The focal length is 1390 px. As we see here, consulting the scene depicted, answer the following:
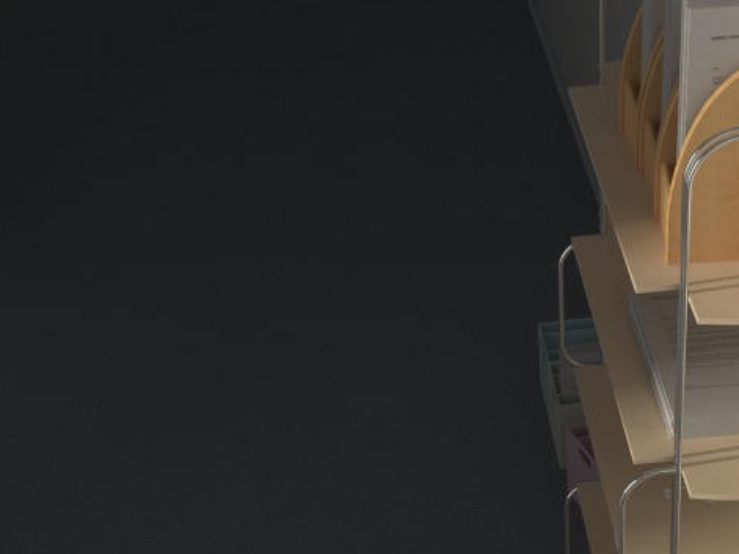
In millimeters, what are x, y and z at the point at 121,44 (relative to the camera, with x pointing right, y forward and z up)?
(-1066, 6122, 996)

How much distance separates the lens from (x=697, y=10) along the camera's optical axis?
144 cm

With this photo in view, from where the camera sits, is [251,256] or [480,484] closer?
[480,484]

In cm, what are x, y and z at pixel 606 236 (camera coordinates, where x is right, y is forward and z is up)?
(37, 214, 6)

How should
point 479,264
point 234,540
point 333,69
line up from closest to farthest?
point 234,540 < point 479,264 < point 333,69

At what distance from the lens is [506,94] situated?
5314 millimetres

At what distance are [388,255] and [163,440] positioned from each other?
3.45ft

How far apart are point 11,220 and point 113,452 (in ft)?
4.76

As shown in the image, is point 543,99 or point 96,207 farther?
point 543,99

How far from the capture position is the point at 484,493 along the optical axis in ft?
11.0

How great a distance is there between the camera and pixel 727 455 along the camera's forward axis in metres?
1.67

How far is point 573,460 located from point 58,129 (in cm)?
292

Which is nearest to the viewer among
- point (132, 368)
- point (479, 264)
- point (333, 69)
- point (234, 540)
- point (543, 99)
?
point (234, 540)

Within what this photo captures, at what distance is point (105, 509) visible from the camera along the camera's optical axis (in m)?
3.46

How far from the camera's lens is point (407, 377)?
150 inches

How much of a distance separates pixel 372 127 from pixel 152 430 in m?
1.84

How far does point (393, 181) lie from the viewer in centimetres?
480

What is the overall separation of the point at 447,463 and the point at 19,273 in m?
1.74

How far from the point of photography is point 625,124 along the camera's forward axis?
1.86 meters

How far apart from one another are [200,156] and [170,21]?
4.61 ft

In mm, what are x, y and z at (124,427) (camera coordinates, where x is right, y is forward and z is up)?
(-657, 3749, -406)

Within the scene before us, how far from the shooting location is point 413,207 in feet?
15.2

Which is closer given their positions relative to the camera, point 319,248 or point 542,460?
point 542,460
